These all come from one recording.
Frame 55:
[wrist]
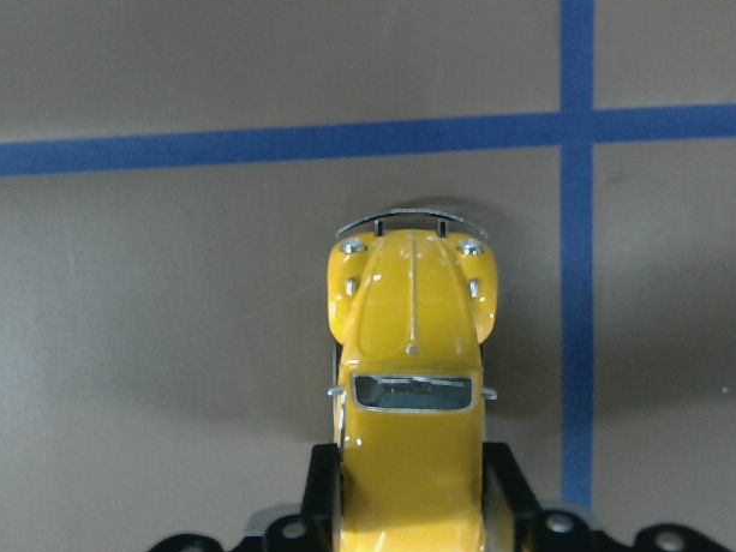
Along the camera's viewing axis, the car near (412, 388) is 13.9 cm out.
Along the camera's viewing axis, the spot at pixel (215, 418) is 18.4 cm out.
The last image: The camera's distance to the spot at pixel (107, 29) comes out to 16.8 cm.
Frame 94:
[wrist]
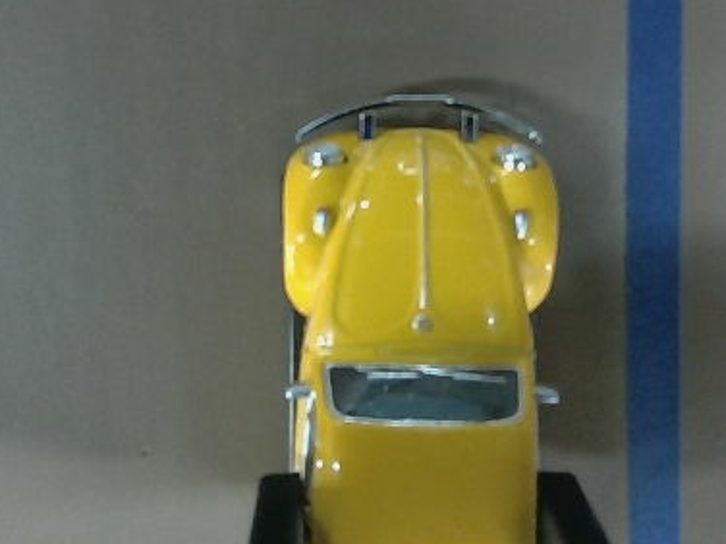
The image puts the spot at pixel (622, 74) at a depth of 16.9 cm.
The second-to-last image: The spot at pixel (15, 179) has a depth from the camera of 17.4 cm.
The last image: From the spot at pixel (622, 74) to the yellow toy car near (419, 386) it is 7.5 cm.
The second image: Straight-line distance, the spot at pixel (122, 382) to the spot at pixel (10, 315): 2.6 cm.
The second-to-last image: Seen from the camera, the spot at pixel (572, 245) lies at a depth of 17.6 cm.
